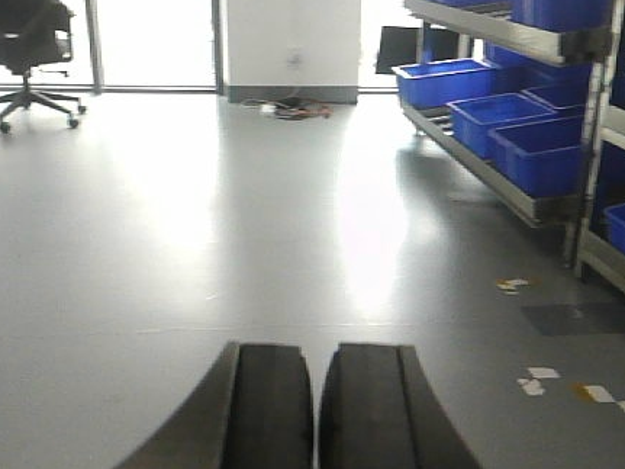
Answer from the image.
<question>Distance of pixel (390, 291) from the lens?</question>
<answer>2.24 m</answer>
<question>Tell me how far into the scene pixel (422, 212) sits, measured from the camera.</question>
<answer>2.91 m</answer>
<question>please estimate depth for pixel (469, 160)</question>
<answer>2.96 m</answer>
